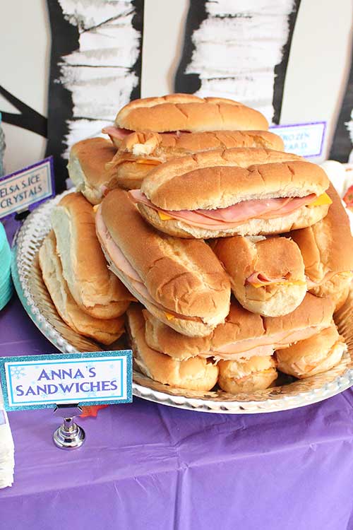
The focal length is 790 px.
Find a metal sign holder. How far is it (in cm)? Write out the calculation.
Pixel: (68, 427)
Opposite edges: (67, 405), (69, 448)
Size in the image = sqrt((69 - 67)^2 + (448 - 405)^2) = 43 px
True size ≈ 3.3 cm
Depth = focal length * true size / size in the image = 790 * 3.3 / 43 = 60.6 cm
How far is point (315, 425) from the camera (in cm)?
63.3
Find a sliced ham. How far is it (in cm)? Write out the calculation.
Pixel: (232, 210)
Opposite edges: (136, 202), (315, 198)
Size in the image = sqrt((315 - 136)^2 + (202 - 198)^2) = 179 px
True size ≈ 14.2 cm
Depth = focal length * true size / size in the image = 790 * 14.2 / 179 = 62.7 cm
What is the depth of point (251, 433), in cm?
62.1
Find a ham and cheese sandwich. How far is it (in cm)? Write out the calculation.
Pixel: (233, 194)
Opposite edges: (133, 197), (326, 189)
Size in the image = sqrt((326 - 133)^2 + (197 - 189)^2) = 193 px
True size ≈ 15.3 cm
Depth = focal length * true size / size in the image = 790 * 15.3 / 193 = 62.6 cm
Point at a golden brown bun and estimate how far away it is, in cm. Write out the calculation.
Pixel: (241, 228)
Opposite edges: (150, 224), (325, 214)
Size in the image = sqrt((325 - 150)^2 + (224 - 214)^2) = 175 px
True size ≈ 14.0 cm
Depth = focal length * true size / size in the image = 790 * 14.0 / 175 = 63.2 cm
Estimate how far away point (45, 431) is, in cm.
60.9
